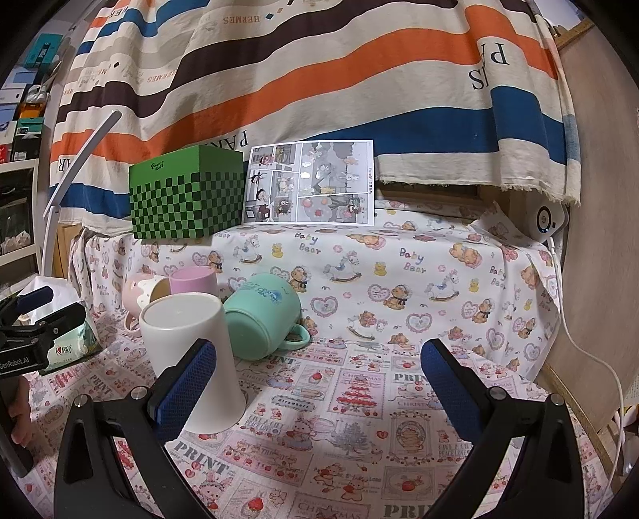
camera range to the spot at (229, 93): 35.3cm
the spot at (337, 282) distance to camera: 31.7cm
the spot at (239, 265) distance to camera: 34.0cm
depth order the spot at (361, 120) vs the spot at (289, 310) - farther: the spot at (361, 120)
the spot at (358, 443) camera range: 17.0cm
